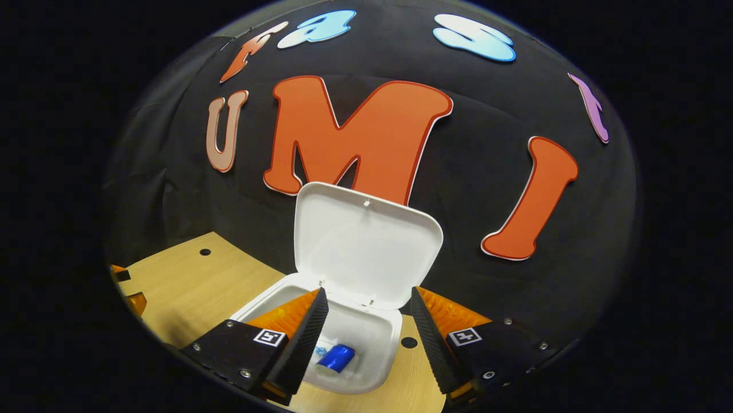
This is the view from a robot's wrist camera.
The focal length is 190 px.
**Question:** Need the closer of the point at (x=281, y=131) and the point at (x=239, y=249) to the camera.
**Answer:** the point at (x=281, y=131)

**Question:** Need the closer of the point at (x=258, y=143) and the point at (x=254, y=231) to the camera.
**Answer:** the point at (x=258, y=143)

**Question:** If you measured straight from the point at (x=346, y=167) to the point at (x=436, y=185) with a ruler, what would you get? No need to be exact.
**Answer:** about 160 mm

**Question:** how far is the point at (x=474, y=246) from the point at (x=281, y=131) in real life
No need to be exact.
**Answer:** about 476 mm

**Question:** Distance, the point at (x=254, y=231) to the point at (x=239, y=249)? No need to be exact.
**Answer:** about 254 mm

